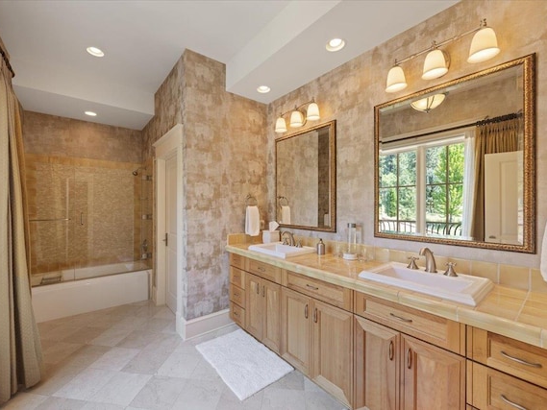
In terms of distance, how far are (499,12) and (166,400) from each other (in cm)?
322

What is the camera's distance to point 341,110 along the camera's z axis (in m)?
2.25

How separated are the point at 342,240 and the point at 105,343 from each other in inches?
98.5

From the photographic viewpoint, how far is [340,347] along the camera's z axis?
1.58 meters

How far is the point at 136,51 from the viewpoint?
244 centimetres

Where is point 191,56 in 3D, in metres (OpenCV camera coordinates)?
(-0.84, -1.52, 2.44)

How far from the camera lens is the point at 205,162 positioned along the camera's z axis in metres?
2.52

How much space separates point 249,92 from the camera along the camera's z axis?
8.99 ft

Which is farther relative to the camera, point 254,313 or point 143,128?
point 143,128

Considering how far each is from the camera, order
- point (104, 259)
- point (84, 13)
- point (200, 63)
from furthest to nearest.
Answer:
point (104, 259), point (200, 63), point (84, 13)

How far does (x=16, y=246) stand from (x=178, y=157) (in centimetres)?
144

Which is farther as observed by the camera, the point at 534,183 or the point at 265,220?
the point at 265,220

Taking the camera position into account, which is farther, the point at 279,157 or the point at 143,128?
the point at 143,128

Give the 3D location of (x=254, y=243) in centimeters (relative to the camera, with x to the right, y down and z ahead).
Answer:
(-24, 45, 285)

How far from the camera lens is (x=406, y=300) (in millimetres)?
1263

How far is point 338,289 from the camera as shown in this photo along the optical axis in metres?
1.60

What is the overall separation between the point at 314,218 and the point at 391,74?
4.47 feet

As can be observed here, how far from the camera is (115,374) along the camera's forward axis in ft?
6.20

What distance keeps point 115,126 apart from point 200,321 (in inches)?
130

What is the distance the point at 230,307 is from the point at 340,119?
2249 mm

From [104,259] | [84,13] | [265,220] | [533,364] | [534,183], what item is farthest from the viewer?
[104,259]

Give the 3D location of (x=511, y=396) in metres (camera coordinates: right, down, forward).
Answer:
(0.95, 0.77, 1.01)

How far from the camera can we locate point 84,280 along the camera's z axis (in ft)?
9.91
